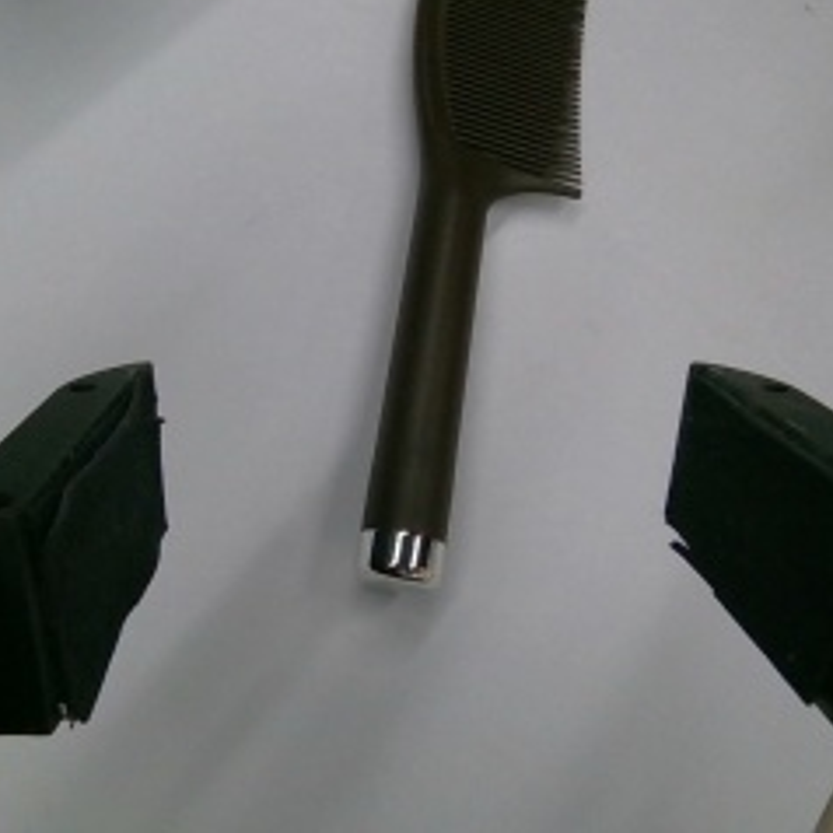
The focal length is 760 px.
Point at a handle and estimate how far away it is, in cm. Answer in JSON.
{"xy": [411, 495], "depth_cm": 16.3}
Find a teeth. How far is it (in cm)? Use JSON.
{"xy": [512, 33], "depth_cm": 22.2}
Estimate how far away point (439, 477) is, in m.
0.166
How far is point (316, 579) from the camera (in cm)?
17.5
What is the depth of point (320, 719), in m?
0.167
